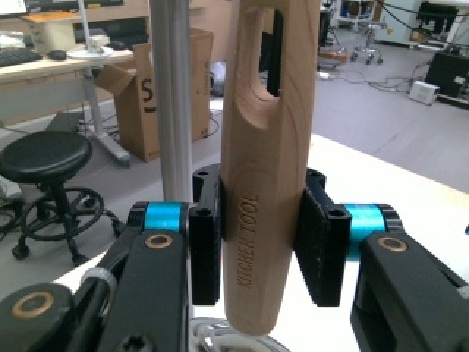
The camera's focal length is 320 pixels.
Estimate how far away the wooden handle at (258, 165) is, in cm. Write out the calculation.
Real size ≈ 2.3 cm
Edge pixels: (222, 163), (305, 169)
Apparent size = √((305 - 222)² + (169 - 163)²) = 83 px
Depth = focal length · real size / apparent size = 320 · 2.3 / 83 = 8.9 cm
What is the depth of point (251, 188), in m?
0.089
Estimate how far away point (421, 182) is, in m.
0.701
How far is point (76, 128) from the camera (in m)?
2.178
